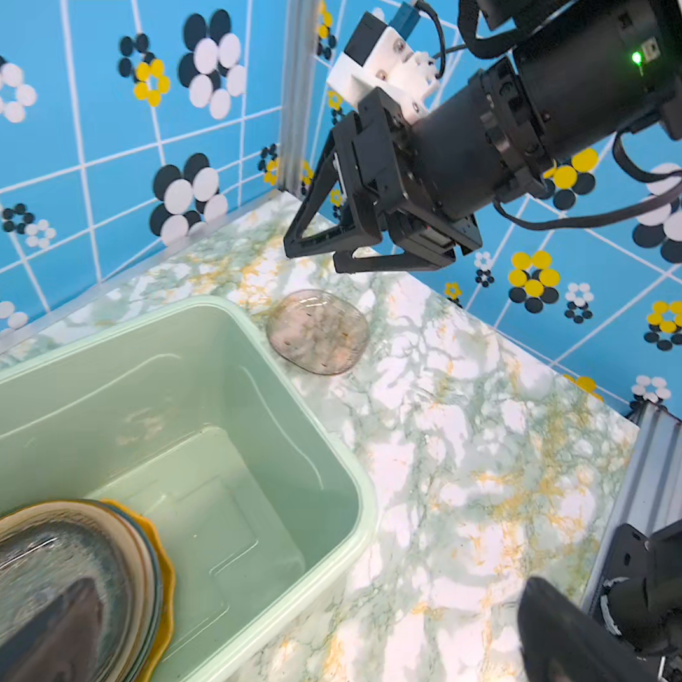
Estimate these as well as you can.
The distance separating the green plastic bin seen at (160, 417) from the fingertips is 40.0 cm.
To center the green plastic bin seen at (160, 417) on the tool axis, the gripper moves 15.3 cm to the left and 17.4 cm down.
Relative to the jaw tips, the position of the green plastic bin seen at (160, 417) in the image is higher.
